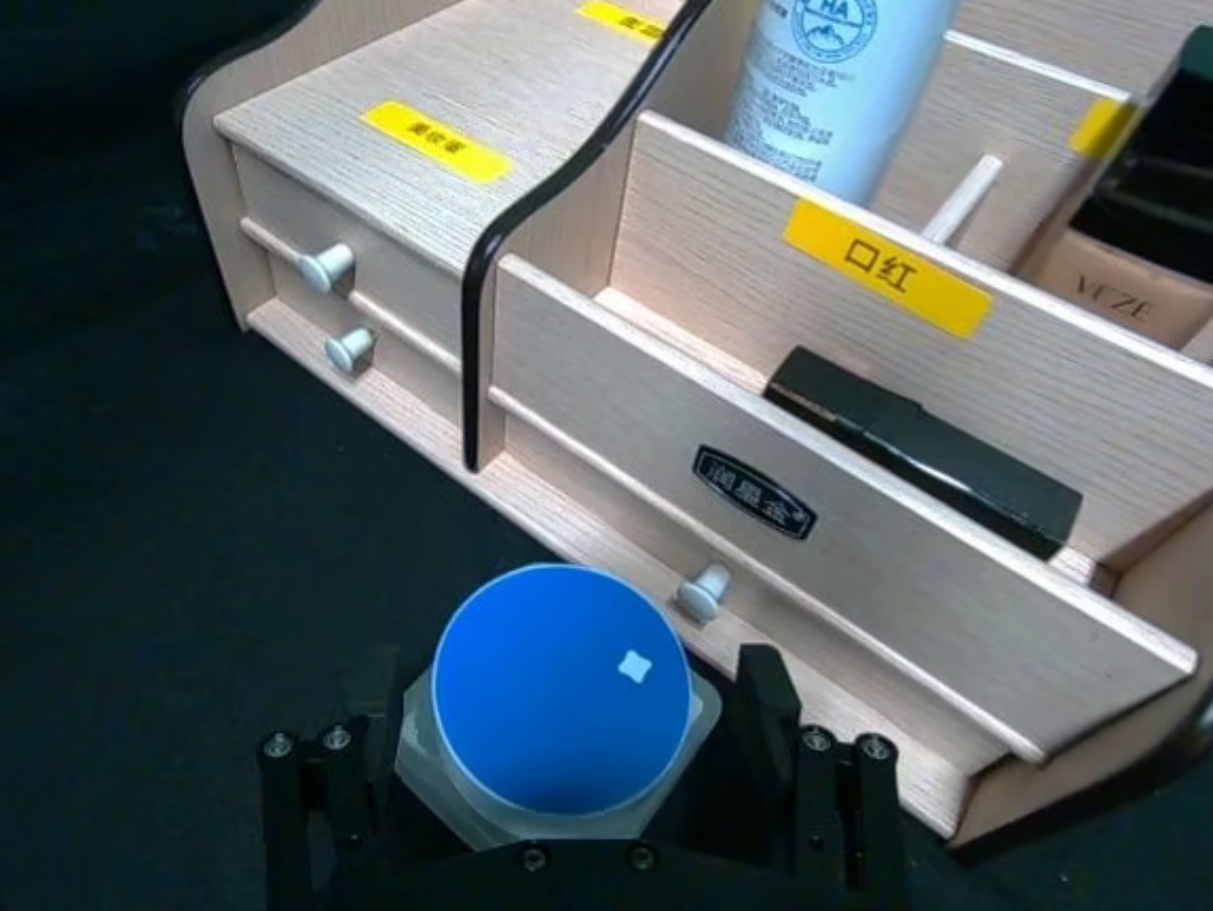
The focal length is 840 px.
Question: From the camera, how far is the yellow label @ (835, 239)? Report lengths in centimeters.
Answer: 20.0 cm.

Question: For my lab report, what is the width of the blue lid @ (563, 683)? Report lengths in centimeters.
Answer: 5.2 cm.

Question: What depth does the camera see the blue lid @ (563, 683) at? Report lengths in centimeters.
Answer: 16.9 cm.

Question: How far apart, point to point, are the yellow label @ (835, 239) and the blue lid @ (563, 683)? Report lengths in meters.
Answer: 0.121 m.

